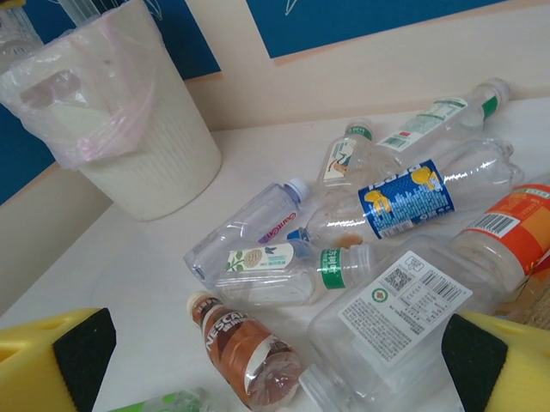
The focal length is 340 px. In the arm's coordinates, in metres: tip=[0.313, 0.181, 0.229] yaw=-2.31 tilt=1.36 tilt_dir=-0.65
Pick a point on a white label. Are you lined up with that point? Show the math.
White label: pixel (399, 313)
Going straight down, the gripper lands: below the picture
Offset right in the picture ≈ 0.031 m
Offset up in the picture ≈ 0.094 m
Picture right, in the arm's axes = (cos(yaw), sin(yaw)) = (cos(-2.31), sin(-2.31)) = (-0.674, -0.739)
Picture up, in the arm's axes = (-sin(yaw), cos(yaw)) = (0.739, -0.674)
Move = offset right * picture right + offset up * picture up = 0.031 * (-0.674, -0.739) + 0.094 * (0.739, -0.674) = (0.049, -0.086) m
New position = tip + move = (0.313, 0.181) + (0.049, -0.086) = (0.362, 0.095) m
Distance to move = sqrt(0.049^2 + (-0.086)^2) = 0.099 m
Lined up (within 0.02 m)? 0.099 >= 0.02, so no
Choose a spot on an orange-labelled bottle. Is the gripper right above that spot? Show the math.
Orange-labelled bottle: pixel (511, 236)
Going straight down, the gripper lands: below the picture
Offset right in the picture ≈ 0.125 m
Offset up in the picture ≈ 0.127 m
Picture right, in the arm's axes = (cos(yaw), sin(yaw)) = (cos(-2.31), sin(-2.31)) = (-0.674, -0.739)
Picture up, in the arm's axes = (-sin(yaw), cos(yaw)) = (0.739, -0.674)
Move = offset right * picture right + offset up * picture up = 0.125 * (-0.674, -0.739) + 0.127 * (0.739, -0.674) = (0.010, -0.178) m
New position = tip + move = (0.313, 0.181) + (0.010, -0.178) = (0.323, 0.003) m
Distance to move = sqrt(0.010^2 + (-0.178)^2) = 0.178 m
Lined up (within 0.02 m)? 0.178 >= 0.02, so no
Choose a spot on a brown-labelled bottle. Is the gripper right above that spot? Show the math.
Brown-labelled bottle: pixel (245, 352)
Going straight down, the gripper lands: below the picture
Offset right in the picture ≈ -0.091 m
Offset up in the picture ≈ 0.082 m
Picture right, in the arm's axes = (cos(yaw), sin(yaw)) = (cos(-2.31), sin(-2.31)) = (-0.674, -0.739)
Picture up, in the arm's axes = (-sin(yaw), cos(yaw)) = (0.739, -0.674)
Move = offset right * picture right + offset up * picture up = -0.091 * (-0.674, -0.739) + 0.082 * (0.739, -0.674) = (0.122, 0.012) m
New position = tip + move = (0.313, 0.181) + (0.122, 0.012) = (0.435, 0.193) m
Distance to move = sqrt(0.122^2 + 0.012^2) = 0.123 m
Lined up (within 0.02 m)? 0.123 >= 0.02, so no
